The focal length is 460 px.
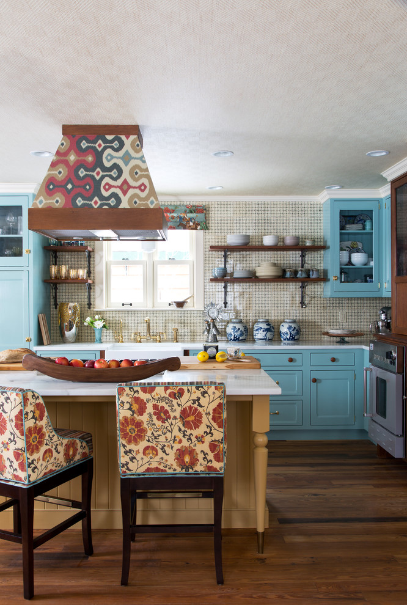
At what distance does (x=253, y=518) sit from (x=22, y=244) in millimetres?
3263

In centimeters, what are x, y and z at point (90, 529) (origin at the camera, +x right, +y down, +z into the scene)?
(-60, 122, 246)

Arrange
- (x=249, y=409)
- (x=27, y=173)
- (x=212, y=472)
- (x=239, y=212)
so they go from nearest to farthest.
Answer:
(x=212, y=472), (x=249, y=409), (x=27, y=173), (x=239, y=212)

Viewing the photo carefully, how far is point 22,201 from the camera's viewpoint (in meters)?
4.48

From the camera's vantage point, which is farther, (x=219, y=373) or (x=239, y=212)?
(x=239, y=212)

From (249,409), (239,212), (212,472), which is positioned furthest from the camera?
(239,212)

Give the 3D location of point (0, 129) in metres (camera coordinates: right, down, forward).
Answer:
(-1.35, -1.15, 3.05)

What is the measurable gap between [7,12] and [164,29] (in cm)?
62

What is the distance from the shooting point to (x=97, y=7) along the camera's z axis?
1.79m

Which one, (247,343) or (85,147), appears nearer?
(85,147)

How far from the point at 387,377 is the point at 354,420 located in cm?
87

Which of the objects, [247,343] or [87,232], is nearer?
[87,232]

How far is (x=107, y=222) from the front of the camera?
113 inches

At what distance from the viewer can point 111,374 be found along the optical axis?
8.14 feet

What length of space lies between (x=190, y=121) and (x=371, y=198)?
2.57m

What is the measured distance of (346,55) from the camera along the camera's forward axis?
7.04 ft

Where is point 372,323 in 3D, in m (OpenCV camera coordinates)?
(1.71, 0.21, 4.65)

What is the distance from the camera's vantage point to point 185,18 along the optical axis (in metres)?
1.86

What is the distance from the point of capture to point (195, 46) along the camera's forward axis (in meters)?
2.06

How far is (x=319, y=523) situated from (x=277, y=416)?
173cm

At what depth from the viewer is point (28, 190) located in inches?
176

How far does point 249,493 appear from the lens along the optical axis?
2711mm

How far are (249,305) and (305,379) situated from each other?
3.47 ft
